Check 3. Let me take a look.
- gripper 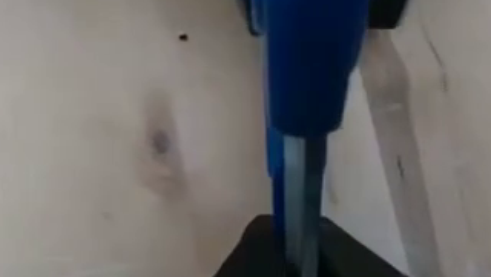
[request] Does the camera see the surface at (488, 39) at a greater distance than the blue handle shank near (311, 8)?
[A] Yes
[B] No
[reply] A
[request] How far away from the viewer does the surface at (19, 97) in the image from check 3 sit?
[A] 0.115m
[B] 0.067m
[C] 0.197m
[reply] A
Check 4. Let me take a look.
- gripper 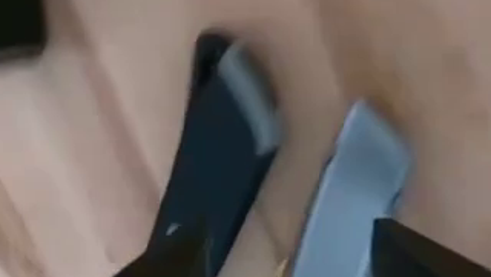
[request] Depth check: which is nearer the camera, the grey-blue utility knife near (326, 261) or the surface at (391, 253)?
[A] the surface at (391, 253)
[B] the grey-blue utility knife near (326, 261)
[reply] A
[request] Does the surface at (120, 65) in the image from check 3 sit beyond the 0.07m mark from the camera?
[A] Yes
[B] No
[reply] A
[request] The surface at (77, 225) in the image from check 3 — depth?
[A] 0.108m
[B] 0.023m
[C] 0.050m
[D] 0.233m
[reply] A
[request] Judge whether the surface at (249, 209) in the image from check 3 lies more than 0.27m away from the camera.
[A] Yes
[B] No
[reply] B
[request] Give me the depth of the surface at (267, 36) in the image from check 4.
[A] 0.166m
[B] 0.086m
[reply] A
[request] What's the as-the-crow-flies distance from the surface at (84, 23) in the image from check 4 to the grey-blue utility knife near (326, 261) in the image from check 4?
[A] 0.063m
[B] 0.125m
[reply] B
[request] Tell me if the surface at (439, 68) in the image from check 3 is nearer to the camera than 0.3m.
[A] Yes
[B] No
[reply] A
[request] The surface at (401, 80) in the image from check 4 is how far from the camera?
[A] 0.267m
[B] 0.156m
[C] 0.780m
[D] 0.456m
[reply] B
